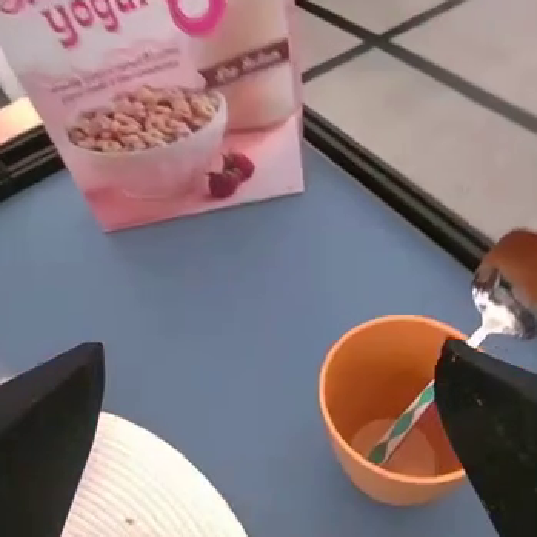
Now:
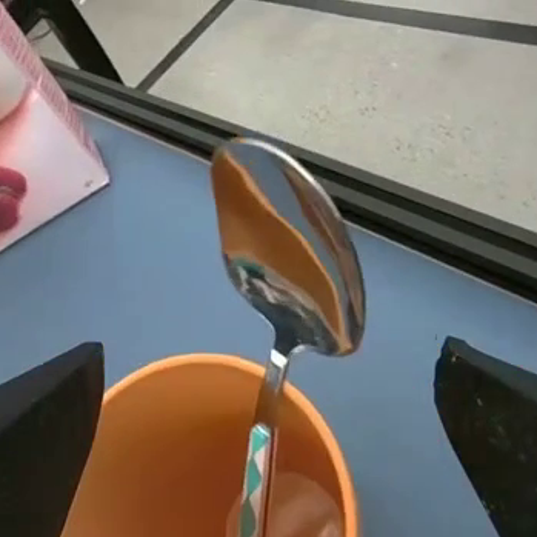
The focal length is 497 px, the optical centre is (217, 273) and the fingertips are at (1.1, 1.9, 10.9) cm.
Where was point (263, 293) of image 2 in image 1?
[497, 294]
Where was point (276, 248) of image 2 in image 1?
[532, 282]
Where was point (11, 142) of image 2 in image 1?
[261, 142]
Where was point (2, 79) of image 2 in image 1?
[280, 101]
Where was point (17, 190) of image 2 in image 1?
[245, 174]
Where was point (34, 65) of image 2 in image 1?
[300, 101]
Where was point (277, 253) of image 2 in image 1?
[532, 284]
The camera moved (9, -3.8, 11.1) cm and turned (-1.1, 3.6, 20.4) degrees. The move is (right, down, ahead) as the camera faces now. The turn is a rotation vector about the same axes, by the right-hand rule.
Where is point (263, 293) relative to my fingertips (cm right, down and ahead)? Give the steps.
Match in image 1: (497, 294)
Lens distortion: small
Corrected for the turn = (497, 294) rotated by (1.1, -3.6, -20.4) degrees = (447, 194)
Disparity in x = 447 - 263 = 184 px
Pixels from centre = 447 - 217 = 230 px
Depth = (focal length × move right - pixels from centre × move ahead) / disparity = (497 × 9 - 230 × 11.1) / 184 = (4473 - 2553) / 184 = 1920 / 184 = 10.4 cm
Right of the camera = (x - centre x) × depth / focal length = (263 - 217) × 10.4 / 497 = 1.0 cm
Down from the camera = (y - centre y) × depth / focal length = (293 - 273) × 10.4 / 497 = 0.4 cm
From the fingertips = (right, down, depth) - fingertips = (1.0, 0.4, 10.4) - (1.1, 1.9, 10.9) = (-0.1, -1.5, -0.5) cm
Would closing now pinch that exact spot? maybe
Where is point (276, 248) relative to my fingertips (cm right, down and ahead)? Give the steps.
Match in image 1: (532, 282)
Lens distortion: small
Corrected for the turn = (532, 282) rotated by (1.1, -3.6, -20.4) degrees = (474, 171)
Disparity in x = 474 - 276 = 198 px
Pixels from centre = 474 - 217 = 257 px
Depth = (focal length × move right - pixels from centre × move ahead) / disparity = (497 × 9 - 257 × 11.1) / 198 = (4473 - 2852.7) / 198 = 1620.3 / 198 = 8.2 cm
Right of the camera = (x - centre x) × depth / focal length = (276 - 217) × 8.2 / 497 = 1.0 cm
Down from the camera = (y - centre y) × depth / focal length = (248 - 273) × 8.2 / 497 = -0.4 cm
From the fingertips = (right, down, depth) - fingertips = (1.0, -0.4, 8.2) - (1.1, 1.9, 10.9) = (-0.1, -2.3, -2.7) cm
Would closing now pinch that exact spot? no
